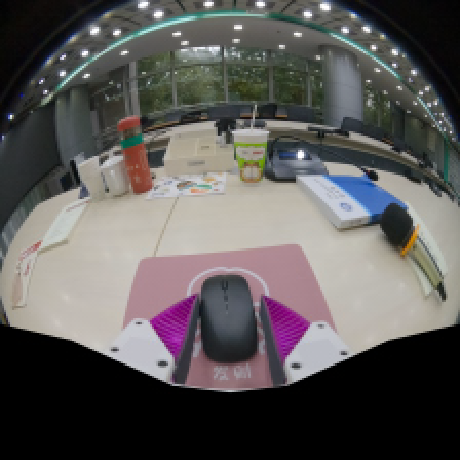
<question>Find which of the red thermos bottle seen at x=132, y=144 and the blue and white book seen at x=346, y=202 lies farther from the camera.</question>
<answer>The red thermos bottle.</answer>
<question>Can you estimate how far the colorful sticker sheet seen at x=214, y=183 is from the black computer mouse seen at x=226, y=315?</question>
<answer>Around 37.0 cm.</answer>
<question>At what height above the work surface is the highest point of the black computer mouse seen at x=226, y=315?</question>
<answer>Around 3.1 cm.</answer>
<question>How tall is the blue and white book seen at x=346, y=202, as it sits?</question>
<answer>Around 2.8 cm.</answer>
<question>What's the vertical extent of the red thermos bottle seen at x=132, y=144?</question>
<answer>Around 20.8 cm.</answer>
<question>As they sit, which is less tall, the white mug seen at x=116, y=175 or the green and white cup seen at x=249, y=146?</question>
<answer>The white mug.</answer>
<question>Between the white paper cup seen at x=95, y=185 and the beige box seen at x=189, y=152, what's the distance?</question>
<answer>Around 33.1 cm.</answer>
